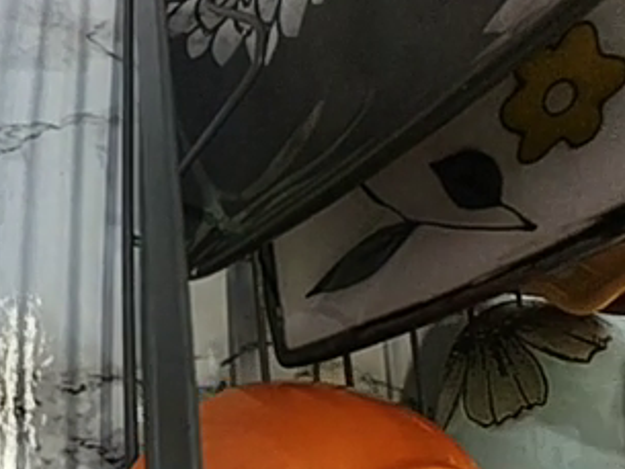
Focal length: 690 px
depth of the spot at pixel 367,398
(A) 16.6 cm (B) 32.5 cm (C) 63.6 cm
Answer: (A)
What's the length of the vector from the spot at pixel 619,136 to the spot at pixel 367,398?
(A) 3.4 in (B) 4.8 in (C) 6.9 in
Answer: (A)
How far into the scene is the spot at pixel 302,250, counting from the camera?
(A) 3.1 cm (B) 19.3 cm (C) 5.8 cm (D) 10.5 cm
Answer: (B)
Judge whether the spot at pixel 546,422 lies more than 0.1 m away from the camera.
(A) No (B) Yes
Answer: (B)
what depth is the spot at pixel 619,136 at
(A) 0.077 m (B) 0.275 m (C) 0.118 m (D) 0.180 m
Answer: (C)
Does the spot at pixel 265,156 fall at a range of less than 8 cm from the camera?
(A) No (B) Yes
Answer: (A)
